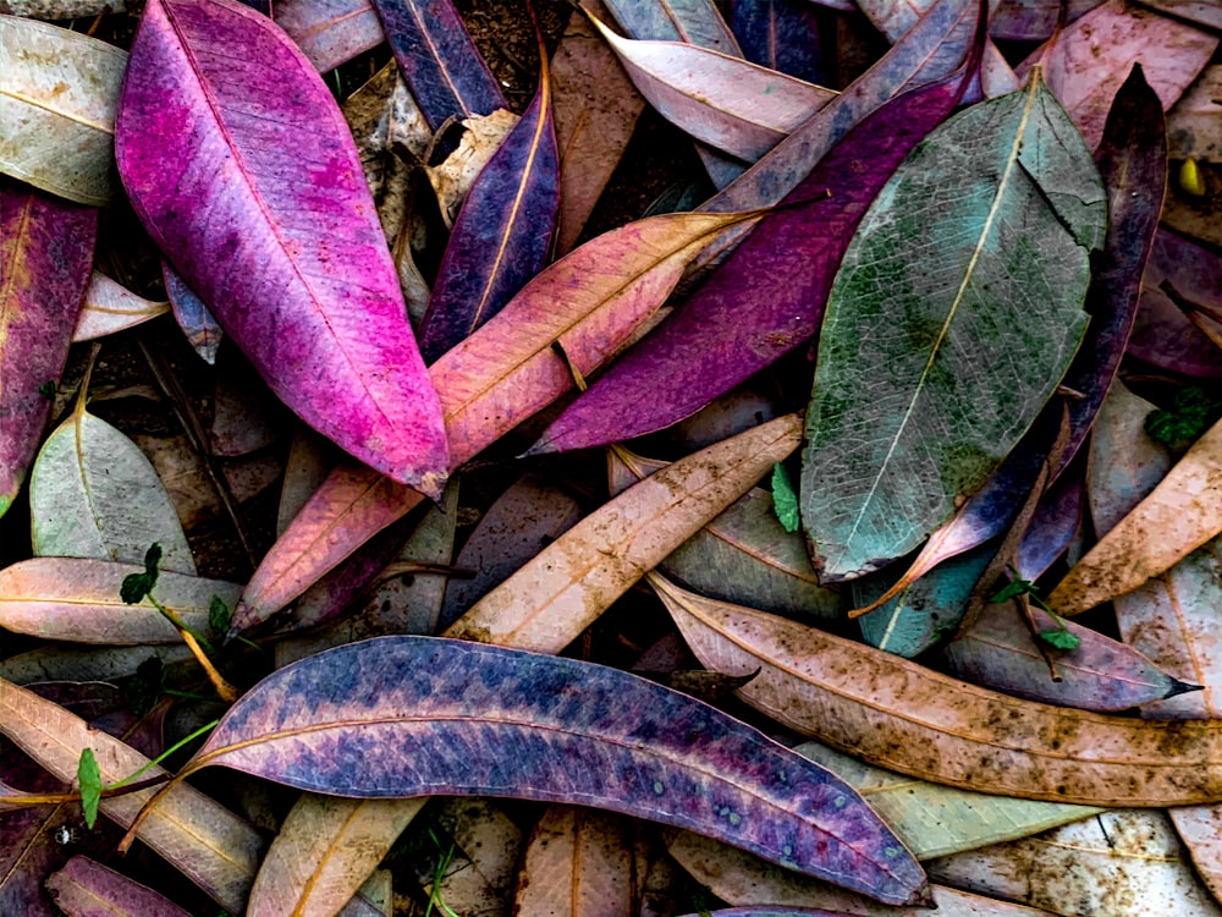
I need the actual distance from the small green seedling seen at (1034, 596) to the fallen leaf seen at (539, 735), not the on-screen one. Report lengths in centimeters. 8.1cm.
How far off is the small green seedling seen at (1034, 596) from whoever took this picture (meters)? 0.246m.
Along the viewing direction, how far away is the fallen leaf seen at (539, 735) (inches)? 9.3in.
